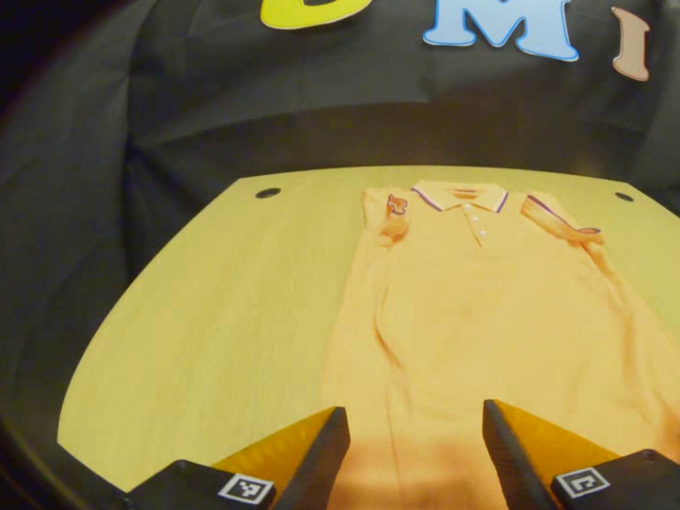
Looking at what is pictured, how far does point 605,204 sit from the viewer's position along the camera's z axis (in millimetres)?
443

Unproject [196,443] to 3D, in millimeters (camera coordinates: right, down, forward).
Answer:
(-129, 160, 176)

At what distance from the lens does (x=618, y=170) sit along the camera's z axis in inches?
21.31

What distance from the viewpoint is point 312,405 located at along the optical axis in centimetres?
20.4

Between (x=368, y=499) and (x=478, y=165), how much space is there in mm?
764

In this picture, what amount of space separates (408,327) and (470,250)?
161 millimetres

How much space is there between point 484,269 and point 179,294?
38.1 centimetres

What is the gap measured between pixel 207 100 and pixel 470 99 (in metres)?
0.683

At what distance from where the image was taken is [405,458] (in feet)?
0.507

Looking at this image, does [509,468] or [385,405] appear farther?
[385,405]

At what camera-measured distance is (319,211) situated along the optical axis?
0.510 m

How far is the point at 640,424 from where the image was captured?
0.356 ft

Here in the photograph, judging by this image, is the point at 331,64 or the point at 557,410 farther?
the point at 331,64

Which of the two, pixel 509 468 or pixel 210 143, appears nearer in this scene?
pixel 509 468

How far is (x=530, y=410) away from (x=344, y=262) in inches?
10.71

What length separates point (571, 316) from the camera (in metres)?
0.228

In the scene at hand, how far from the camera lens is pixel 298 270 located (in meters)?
0.363

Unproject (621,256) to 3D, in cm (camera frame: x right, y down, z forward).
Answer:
(39.9, -1.0, 29.4)

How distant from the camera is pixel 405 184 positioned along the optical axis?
0.591m

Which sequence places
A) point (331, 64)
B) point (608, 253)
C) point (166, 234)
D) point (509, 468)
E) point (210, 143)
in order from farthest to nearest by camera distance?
1. point (166, 234)
2. point (210, 143)
3. point (331, 64)
4. point (608, 253)
5. point (509, 468)

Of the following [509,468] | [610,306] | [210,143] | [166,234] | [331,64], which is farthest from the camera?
[166,234]

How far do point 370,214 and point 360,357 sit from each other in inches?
10.86

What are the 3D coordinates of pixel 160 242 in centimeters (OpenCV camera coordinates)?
(-66.7, -6.8, 96.3)
